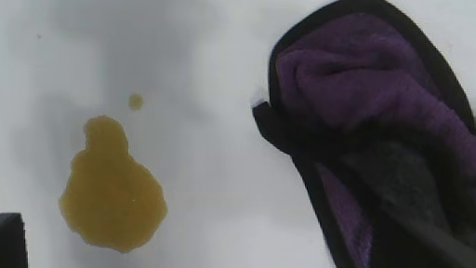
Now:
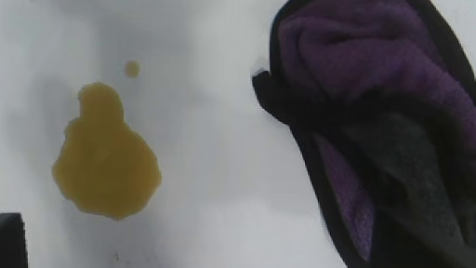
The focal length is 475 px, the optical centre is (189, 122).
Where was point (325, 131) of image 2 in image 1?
[326, 160]
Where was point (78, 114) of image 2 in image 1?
[84, 147]
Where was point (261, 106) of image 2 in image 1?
[262, 136]
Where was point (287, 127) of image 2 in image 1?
[288, 156]
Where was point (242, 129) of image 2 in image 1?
[244, 159]
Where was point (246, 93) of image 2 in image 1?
[247, 123]
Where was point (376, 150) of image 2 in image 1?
[376, 178]
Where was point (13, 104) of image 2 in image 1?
[20, 138]
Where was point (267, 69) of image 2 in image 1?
[266, 100]
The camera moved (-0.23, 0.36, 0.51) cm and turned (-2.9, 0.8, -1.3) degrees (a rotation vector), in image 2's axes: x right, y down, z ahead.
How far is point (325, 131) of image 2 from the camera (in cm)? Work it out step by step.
Match in image 1: (326, 160)
Lens distortion: small
Corrected for the turn = (326, 160) rotated by (2.9, -0.8, 1.3) degrees = (318, 139)
Parallax in y = 139 − 131 = 8 px, too small to triangulate
Estimated depth ≈ 21.2 cm
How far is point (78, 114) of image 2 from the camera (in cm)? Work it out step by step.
Match in image 1: (84, 147)
Lens distortion: small
Corrected for the turn = (84, 147) rotated by (2.9, -0.8, 1.3) degrees = (77, 121)
Parallax in y = 121 − 114 = 7 px, too small to triangulate
Estimated depth ≈ 28.2 cm
